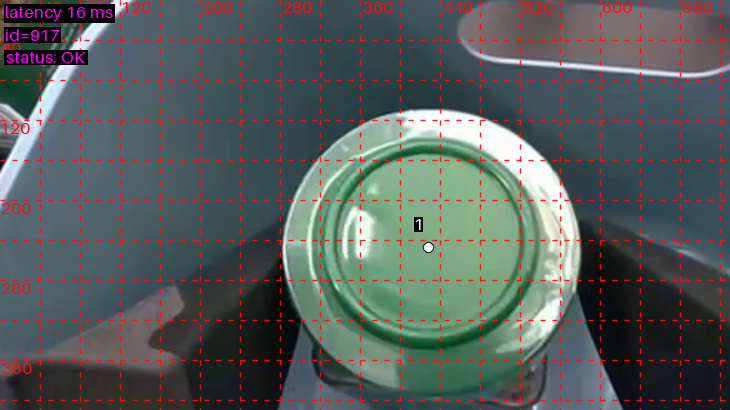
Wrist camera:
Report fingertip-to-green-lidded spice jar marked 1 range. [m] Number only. 0.026
